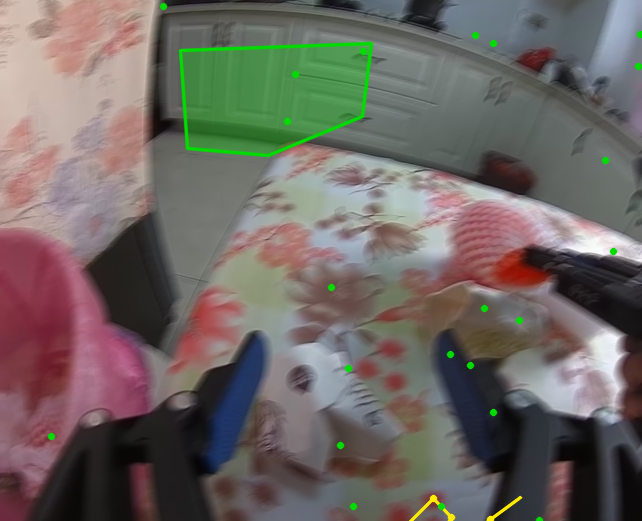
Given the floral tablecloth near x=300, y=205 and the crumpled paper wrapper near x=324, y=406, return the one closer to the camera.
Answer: The crumpled paper wrapper
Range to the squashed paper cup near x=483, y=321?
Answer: ~209 millimeters
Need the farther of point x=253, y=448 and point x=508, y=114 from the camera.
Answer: Point x=508, y=114
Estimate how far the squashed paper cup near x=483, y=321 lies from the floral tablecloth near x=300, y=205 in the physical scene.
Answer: ~216 millimeters
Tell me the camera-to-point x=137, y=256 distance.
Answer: ~637 millimeters
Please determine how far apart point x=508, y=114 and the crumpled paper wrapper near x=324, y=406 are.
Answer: ~1750 millimeters
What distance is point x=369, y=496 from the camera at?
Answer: ~155 millimeters
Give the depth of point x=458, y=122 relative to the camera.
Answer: ~1456 millimeters
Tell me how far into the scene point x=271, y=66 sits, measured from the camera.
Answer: ~1409 millimeters
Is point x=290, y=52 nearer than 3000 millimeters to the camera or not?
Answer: Yes
